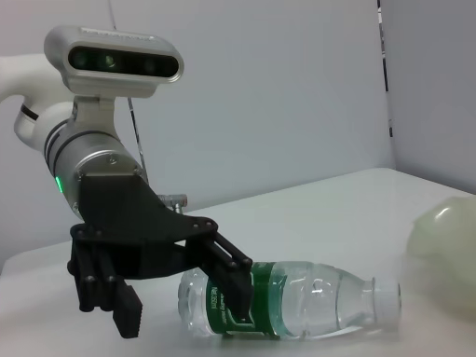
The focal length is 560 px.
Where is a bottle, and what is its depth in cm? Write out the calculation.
Pixel: (304, 299)
Opposite edges: (179, 300), (400, 300)
Apparent size = 400 − 179 = 221 px
Physical size ≈ 17.8 cm
Distance = focal length × physical size / apparent size = 560 × 17.8 / 221 = 45.1 cm
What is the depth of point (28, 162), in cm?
81.7
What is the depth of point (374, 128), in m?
0.921
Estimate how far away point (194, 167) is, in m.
0.873
